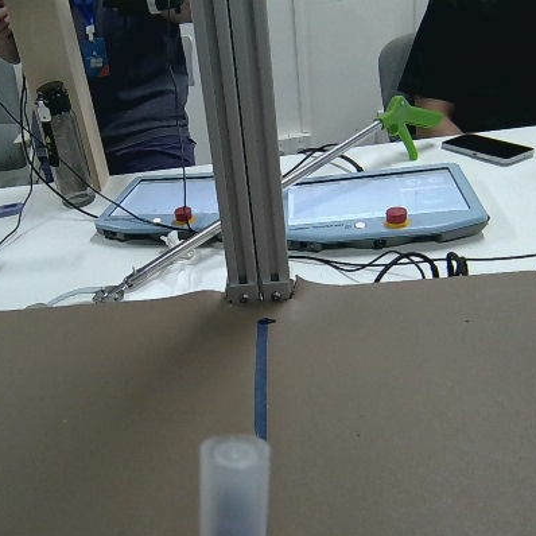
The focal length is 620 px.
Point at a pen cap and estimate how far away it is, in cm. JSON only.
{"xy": [235, 461], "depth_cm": 19.5}
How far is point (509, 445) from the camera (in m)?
0.438
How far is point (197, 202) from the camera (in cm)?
109.2
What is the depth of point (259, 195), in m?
0.581
